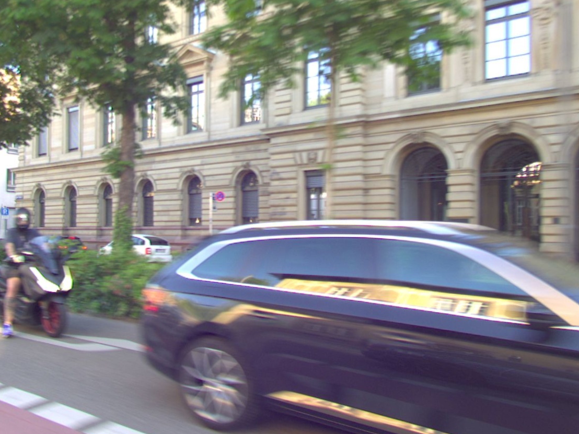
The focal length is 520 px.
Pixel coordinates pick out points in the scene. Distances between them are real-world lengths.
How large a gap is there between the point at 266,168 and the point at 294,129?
2.70m

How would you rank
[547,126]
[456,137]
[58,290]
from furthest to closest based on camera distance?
[456,137] → [547,126] → [58,290]

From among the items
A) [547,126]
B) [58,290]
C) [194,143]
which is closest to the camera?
[58,290]

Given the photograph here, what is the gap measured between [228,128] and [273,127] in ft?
8.55

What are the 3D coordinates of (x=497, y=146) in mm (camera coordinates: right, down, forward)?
(7834, -2602, 20623)

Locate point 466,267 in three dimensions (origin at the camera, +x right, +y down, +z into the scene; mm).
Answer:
(1213, 335, 3733)

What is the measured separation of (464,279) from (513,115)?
15.3 meters

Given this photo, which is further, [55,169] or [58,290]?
[55,169]

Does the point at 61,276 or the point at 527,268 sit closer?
the point at 527,268

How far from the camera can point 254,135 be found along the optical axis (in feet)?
76.1

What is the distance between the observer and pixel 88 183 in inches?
1185

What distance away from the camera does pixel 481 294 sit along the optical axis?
391 cm

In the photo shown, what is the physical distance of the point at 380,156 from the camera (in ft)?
64.4

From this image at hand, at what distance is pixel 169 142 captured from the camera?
87.5 feet

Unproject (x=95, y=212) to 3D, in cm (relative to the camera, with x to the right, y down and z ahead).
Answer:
(-1143, -24, 2974)

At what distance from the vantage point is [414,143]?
1934 cm

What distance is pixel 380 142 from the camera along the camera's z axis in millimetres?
19684

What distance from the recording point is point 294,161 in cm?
2135

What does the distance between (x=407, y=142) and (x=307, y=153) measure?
3.97m

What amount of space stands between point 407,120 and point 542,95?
4285mm

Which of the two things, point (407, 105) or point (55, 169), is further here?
point (55, 169)

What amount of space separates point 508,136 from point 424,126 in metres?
2.65

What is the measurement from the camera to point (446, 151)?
72.3 feet
